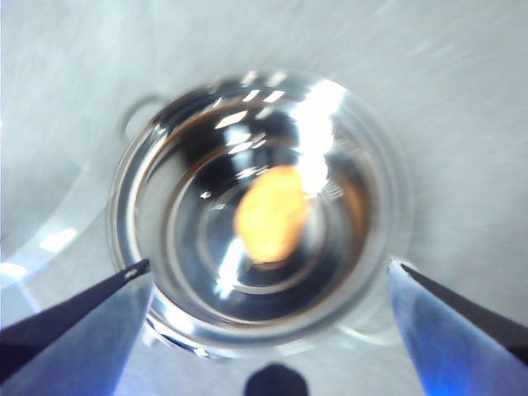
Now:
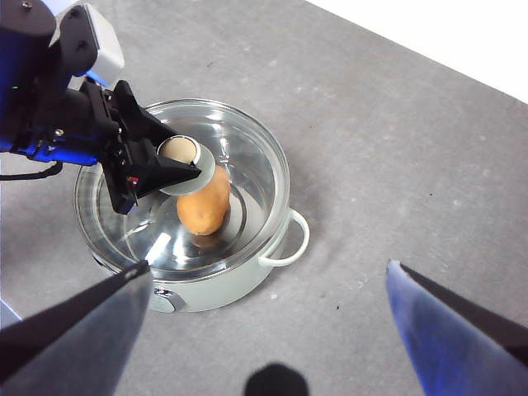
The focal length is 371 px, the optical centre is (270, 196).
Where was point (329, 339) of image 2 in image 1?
out of view
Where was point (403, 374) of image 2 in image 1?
out of view
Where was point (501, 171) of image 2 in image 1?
out of view
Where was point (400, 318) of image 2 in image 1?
on the gripper
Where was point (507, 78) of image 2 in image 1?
out of view
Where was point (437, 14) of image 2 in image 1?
out of view
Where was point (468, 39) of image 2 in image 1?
out of view
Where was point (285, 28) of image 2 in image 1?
out of view
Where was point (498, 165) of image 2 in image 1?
out of view
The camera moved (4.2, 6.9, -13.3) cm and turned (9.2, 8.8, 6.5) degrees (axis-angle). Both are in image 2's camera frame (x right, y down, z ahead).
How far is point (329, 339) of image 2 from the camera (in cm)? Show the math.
Same point in image 1: out of view, so can't triangulate
Depth by eye ~ 47.7 cm
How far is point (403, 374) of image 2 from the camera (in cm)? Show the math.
Same point in image 1: out of view, so can't triangulate
Depth by eye ~ 45.9 cm
